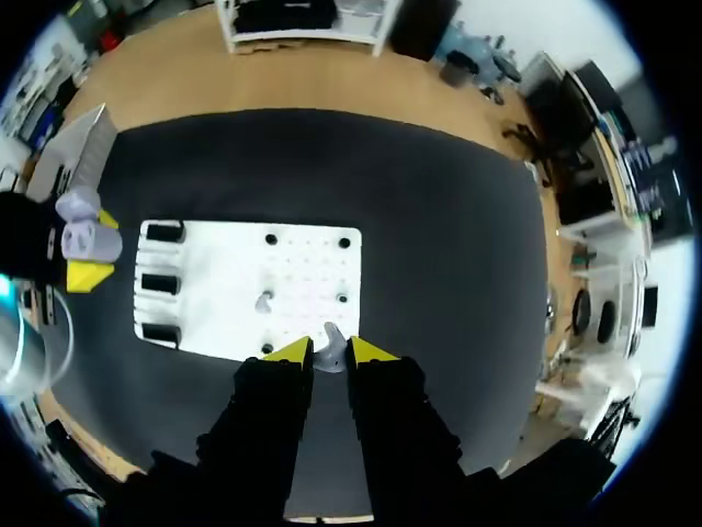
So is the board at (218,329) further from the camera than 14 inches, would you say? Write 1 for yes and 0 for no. 0
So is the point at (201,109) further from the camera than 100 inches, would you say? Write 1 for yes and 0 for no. 0
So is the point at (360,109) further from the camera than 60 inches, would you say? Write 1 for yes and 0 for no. 0
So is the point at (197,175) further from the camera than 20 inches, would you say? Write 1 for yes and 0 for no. 0
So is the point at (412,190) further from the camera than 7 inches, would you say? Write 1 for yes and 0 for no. 1
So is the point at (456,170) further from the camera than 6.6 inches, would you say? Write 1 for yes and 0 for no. 1
